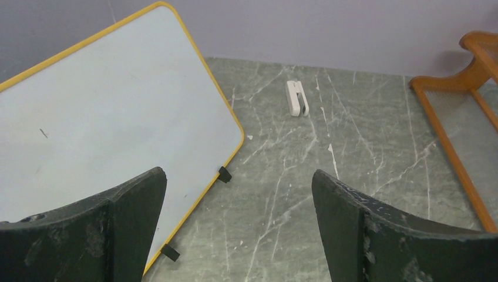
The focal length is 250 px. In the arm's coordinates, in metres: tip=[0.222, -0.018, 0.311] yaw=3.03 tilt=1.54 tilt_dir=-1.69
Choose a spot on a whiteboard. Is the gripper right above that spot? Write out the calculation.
Whiteboard: pixel (116, 111)
Where the gripper would land: (221, 272)
Offset right in the picture ≈ -0.152 m
Offset up in the picture ≈ 0.151 m
Picture right, in the arm's axes = (cos(yaw), sin(yaw)) = (cos(3.03), sin(3.03)) = (-0.994, 0.111)
Picture up, in the arm's axes = (-sin(yaw), cos(yaw)) = (-0.111, -0.994)
Move = offset right · picture right + offset up · picture up = -0.152 · (-0.994, 0.111) + 0.151 · (-0.111, -0.994) = (0.134, -0.167) m
New position = tip + move = (0.222, -0.018) + (0.134, -0.167) = (0.356, -0.185) m
Length of the move = √(0.134² + (-0.167)²) = 0.214 m
Lined up (within 0.02 m)? 0.214 ≥ 0.02, so no
